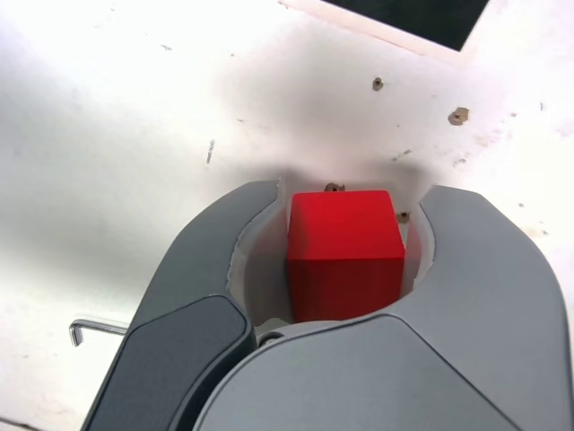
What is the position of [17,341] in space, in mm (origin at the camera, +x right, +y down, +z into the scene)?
(-221, 104, 287)

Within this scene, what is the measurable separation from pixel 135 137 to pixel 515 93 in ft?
0.558

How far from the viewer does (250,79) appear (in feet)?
0.489

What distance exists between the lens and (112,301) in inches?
9.63

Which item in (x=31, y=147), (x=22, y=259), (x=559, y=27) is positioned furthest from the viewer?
(x=22, y=259)

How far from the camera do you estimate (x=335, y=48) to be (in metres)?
0.139

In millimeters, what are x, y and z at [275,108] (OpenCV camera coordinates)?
(-4, -48, 155)

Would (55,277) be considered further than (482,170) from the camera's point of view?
Yes

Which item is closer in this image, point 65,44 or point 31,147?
point 65,44

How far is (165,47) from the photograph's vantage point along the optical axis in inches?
5.69

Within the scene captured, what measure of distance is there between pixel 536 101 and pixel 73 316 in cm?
31.2

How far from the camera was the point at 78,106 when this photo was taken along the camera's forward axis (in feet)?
0.534

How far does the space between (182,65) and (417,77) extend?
0.098 meters

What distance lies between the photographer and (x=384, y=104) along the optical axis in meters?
0.150

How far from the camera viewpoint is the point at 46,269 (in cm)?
23.1

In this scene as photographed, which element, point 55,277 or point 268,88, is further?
point 55,277

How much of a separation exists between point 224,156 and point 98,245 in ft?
0.349

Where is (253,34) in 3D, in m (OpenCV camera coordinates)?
(-0.012, -0.072, 0.139)

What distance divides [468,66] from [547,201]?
82 mm

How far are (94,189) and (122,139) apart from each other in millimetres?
38

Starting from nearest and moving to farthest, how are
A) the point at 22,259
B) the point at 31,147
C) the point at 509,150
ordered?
the point at 509,150 < the point at 31,147 < the point at 22,259

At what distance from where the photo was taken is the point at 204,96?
0.509 ft

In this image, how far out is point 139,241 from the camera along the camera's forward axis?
0.209 meters
